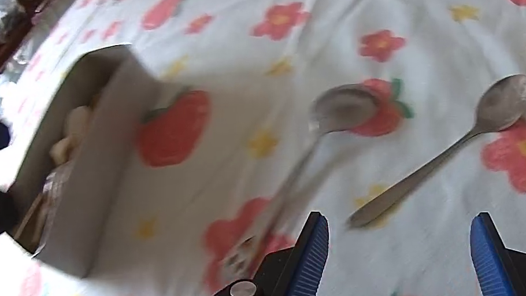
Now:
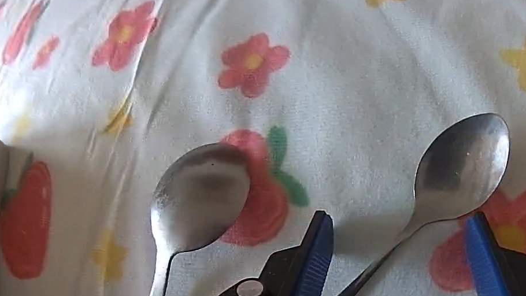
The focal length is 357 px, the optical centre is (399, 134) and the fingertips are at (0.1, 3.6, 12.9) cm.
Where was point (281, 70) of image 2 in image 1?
[400, 50]
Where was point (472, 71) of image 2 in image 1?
[514, 60]
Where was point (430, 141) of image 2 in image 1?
[486, 90]
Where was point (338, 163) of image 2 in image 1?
[433, 97]
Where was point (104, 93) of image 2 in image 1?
[266, 53]
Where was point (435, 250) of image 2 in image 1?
[485, 147]
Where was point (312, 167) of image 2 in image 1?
[418, 98]
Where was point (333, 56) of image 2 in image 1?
[432, 45]
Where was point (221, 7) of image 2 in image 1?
[358, 12]
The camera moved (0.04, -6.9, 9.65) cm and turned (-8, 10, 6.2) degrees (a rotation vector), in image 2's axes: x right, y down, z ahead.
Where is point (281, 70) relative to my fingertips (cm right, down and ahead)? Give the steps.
Match in image 1: (400, 50)
Lens distortion: small
Without the rotation = (400, 50) rotated by (8, -10, -6.2) degrees = (323, -3)
Disparity in y = -3 - 70 = -73 px
Pixels from centre = -3 - 134 = -137 px
Depth = (focal length * move down - pixels from centre * move ahead) / disparity = (357 * (-6.9) - (-137) * 9.65) / (-73) = (-2463.3 - (-1322.05)) / (-73) = -1141.25 / (-73) = 15.6 cm
Right of the camera: about -5.4 cm
Down from the camera: about -2.9 cm
Offset = (right, down, depth) - fingertips = (-5.4, -2.9, 15.6) - (0.1, 3.6, 12.9) = (-5.5, -6.5, 2.7) cm
Would closing now pinch that exact spot? no
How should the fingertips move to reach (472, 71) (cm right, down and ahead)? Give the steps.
Match in image 1: (514, 60)
Lens distortion: too large to triangulate
Estimated depth: about 15.6 cm
Right of the camera = (x - centre x) * depth / focal length = (472 - 399) * 15.6 / 357 = 3.2 cm
Down from the camera = (y - centre y) * depth / focal length = (71 - 134) * 15.6 / 357 = -2.8 cm
Offset = (right, down, depth) - fingertips = (3.2, -2.8, 15.6) - (0.1, 3.6, 12.9) = (3.1, -6.4, 2.7) cm
Would closing now pinch that exact spot? no
